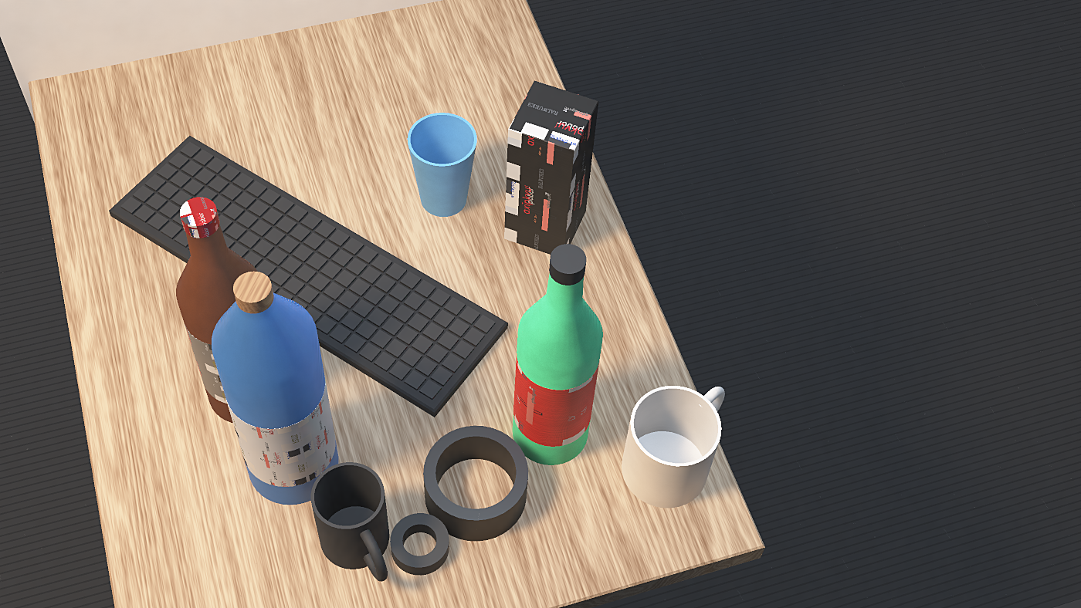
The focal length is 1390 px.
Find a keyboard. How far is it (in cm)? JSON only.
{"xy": [323, 275], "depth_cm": 146.9}
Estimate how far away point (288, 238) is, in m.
1.49
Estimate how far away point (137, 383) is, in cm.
140.4
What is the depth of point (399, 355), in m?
1.42
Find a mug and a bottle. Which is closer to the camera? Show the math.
Mug: at (351, 505), depth ≈ 133.5 cm
Bottle: at (275, 390), depth ≈ 115.6 cm
Compare the depths: 115.6 < 133.5
Answer: bottle
